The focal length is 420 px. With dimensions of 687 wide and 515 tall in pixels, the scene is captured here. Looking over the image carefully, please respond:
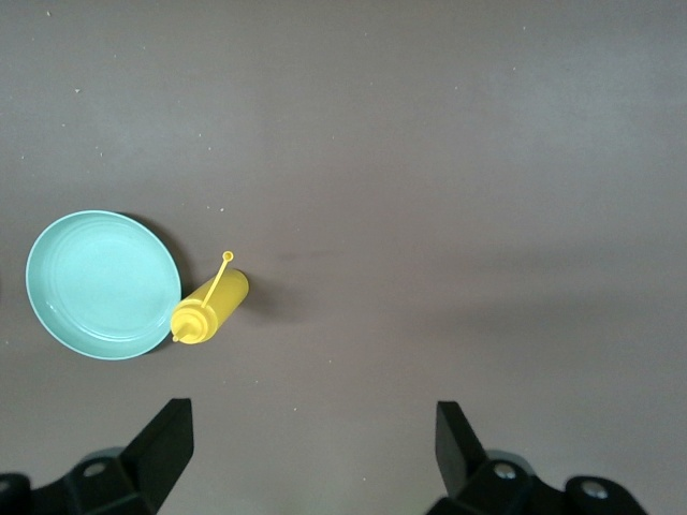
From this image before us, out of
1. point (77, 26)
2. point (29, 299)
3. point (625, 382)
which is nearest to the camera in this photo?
point (77, 26)

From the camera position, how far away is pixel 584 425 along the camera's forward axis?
0.592m

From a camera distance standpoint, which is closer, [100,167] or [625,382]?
[100,167]

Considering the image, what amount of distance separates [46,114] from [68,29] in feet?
0.341

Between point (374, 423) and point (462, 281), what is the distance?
23.8 cm

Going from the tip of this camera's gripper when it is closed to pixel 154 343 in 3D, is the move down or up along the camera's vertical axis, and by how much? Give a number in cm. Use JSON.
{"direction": "down", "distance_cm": 5.2}

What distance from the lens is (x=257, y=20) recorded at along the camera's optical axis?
48.8cm

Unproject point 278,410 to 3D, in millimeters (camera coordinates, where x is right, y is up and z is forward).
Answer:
(-96, -215, 589)

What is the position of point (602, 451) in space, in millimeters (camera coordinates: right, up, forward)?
(374, -280, 600)

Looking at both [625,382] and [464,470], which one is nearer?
[464,470]

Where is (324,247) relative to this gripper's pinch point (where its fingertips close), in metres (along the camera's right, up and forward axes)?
(-0.017, 0.075, 0.375)

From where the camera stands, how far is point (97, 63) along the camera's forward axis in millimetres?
498

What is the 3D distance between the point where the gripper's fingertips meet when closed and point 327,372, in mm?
425

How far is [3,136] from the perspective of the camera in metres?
0.516

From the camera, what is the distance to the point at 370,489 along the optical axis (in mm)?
615

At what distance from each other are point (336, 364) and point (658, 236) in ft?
1.500

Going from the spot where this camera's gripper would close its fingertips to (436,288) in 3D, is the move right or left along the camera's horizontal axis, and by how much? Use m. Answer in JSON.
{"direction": "right", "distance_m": 0.130}

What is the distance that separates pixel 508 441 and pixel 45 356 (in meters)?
0.668

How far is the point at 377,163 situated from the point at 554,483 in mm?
535

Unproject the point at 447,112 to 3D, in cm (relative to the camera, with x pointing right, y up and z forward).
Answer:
(12.3, 18.0, 50.7)

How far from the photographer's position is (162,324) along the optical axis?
21.53 inches

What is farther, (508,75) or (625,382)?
(625,382)

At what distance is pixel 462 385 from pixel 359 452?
0.179 metres

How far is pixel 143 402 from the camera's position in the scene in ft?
1.930

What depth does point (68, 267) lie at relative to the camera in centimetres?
54.1

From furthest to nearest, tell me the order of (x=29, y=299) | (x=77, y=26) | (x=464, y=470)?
1. (x=29, y=299)
2. (x=77, y=26)
3. (x=464, y=470)

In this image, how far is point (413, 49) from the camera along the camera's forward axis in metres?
0.493
